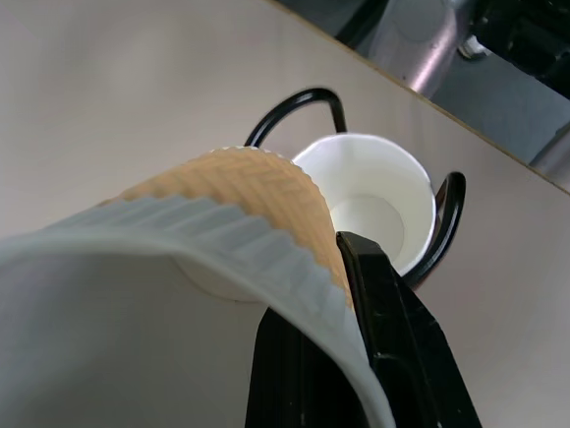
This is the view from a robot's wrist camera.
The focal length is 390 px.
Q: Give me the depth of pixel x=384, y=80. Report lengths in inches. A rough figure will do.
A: 11 in.
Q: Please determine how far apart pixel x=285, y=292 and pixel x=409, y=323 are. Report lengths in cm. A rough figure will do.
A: 2 cm.
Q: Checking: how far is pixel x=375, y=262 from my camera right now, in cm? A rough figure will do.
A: 7 cm.
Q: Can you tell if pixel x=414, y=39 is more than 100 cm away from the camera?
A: No.
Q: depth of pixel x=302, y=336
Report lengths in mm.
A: 64 mm.
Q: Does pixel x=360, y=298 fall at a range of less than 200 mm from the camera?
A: Yes.
